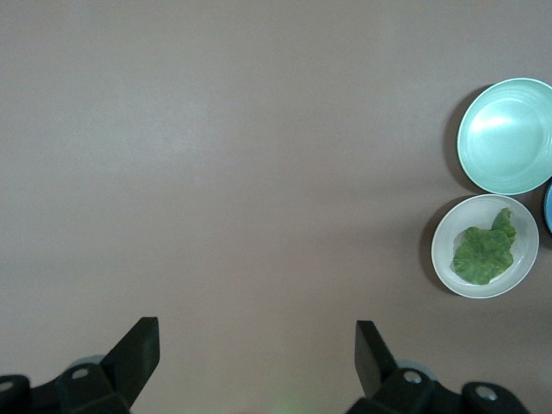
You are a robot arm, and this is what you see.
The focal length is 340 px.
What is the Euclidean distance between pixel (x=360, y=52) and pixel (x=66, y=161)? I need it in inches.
Around 21.6in, point to point.
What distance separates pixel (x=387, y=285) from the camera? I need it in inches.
It's about 25.2in away.
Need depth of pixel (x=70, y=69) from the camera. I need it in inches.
About 22.2in from the camera.
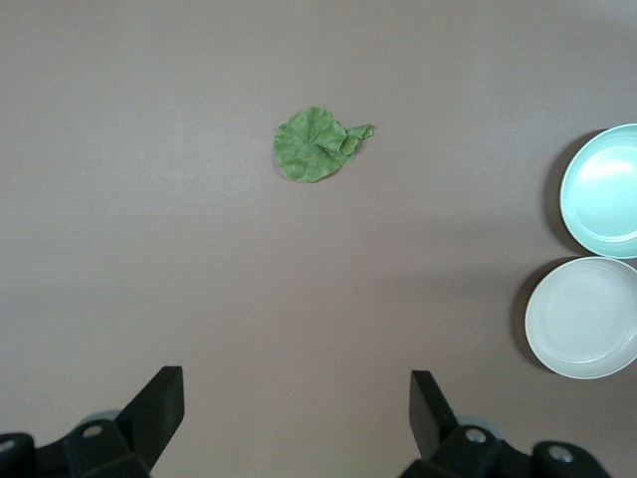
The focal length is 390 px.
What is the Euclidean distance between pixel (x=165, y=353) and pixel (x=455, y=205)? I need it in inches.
Around 21.0in, point to point.
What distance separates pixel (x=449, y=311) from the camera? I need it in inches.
It's about 24.5in away.
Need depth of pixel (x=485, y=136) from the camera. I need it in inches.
About 22.9in from the camera.
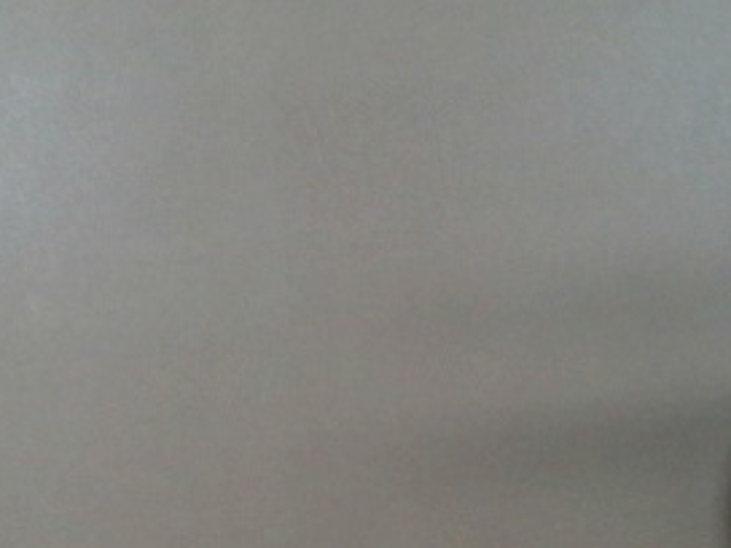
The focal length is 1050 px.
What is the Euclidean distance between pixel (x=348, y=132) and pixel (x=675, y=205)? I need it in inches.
Around 7.6in, point to point.
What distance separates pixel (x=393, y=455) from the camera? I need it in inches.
It's about 24.3in away.
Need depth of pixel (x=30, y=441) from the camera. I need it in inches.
About 23.6in from the camera.
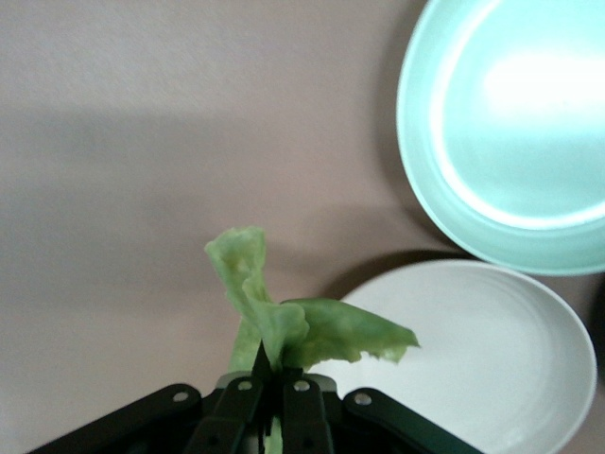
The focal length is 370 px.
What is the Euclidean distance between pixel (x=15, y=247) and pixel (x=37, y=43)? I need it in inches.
Around 5.9in, point to point.
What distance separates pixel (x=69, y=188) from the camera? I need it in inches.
It's about 10.2in away.
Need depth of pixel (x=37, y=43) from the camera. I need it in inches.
About 9.0in from the camera.
